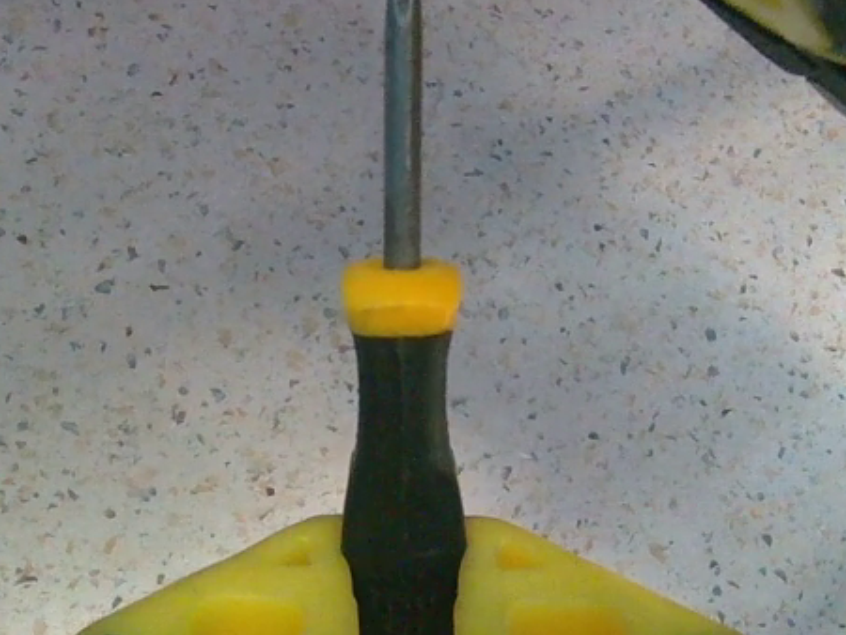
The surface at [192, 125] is 0.00 meters above the work surface.
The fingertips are 0.08 meters off the work surface.
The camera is 0.18 meters above the work surface.
